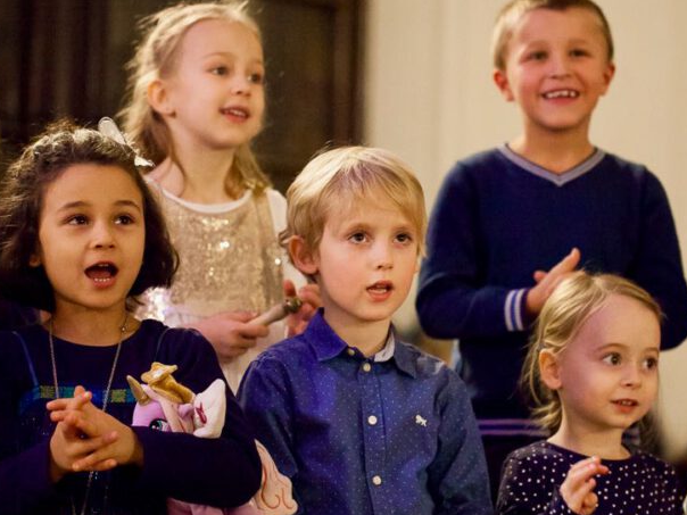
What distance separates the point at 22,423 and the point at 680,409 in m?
3.72

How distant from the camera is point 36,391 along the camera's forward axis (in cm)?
237

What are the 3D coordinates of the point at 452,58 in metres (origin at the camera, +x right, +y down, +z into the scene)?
(0.40, -0.74, 5.42)

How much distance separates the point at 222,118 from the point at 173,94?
0.14m

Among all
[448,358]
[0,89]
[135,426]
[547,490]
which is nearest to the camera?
[135,426]

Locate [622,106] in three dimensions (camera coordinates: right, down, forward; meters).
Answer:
(1.07, -0.58, 5.57)

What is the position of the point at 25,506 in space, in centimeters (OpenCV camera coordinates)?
(-49, 38, 223)

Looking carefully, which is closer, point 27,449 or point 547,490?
point 27,449

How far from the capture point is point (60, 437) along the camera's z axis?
2.16 m

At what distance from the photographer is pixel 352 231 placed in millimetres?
2652

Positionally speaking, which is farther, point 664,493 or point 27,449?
point 664,493

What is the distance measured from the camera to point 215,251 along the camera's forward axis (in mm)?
3147

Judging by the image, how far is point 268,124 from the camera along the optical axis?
4768mm

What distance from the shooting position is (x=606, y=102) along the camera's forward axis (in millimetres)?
5568

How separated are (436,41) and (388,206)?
2.89 meters

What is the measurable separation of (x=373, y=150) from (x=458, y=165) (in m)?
0.58

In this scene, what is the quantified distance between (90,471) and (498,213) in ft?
4.25

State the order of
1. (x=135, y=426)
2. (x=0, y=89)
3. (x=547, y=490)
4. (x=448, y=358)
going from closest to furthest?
(x=135, y=426), (x=547, y=490), (x=0, y=89), (x=448, y=358)

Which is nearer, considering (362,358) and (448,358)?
(362,358)

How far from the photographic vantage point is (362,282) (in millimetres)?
2615

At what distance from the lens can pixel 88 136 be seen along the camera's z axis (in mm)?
2585

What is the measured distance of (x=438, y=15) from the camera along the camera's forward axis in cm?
543

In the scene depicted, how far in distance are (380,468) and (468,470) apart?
0.61 ft
